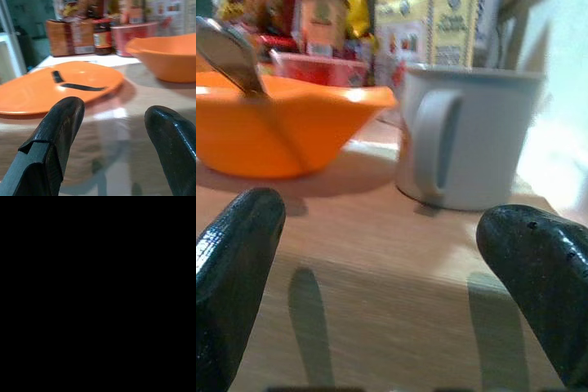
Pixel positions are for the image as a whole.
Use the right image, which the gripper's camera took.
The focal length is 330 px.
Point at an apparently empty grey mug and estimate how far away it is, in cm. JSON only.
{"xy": [467, 131], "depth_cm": 17.3}
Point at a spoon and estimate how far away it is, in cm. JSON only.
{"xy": [222, 53], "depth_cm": 11.6}
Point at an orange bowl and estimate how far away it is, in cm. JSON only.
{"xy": [254, 114], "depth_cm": 15.4}
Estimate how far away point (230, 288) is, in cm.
6.6
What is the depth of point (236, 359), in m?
0.072
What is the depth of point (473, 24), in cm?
41.3
